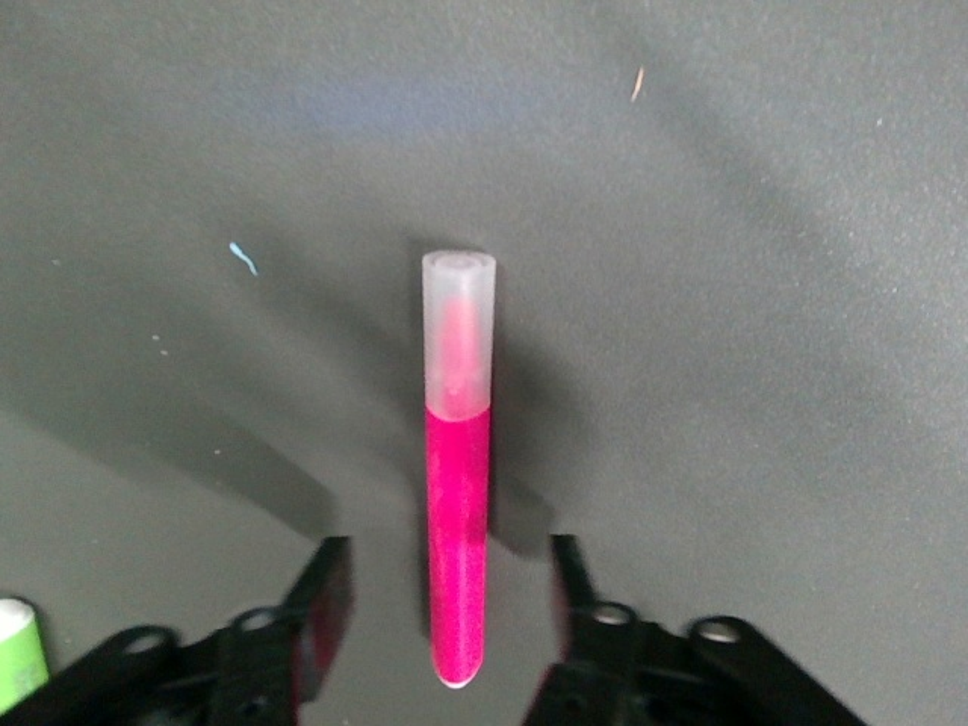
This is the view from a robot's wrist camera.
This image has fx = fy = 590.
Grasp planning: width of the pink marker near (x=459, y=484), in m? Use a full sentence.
The pink marker near (x=459, y=484) has a width of 0.016m.
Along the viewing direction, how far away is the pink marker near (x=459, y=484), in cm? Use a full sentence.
The pink marker near (x=459, y=484) appears at a camera distance of 14.6cm.
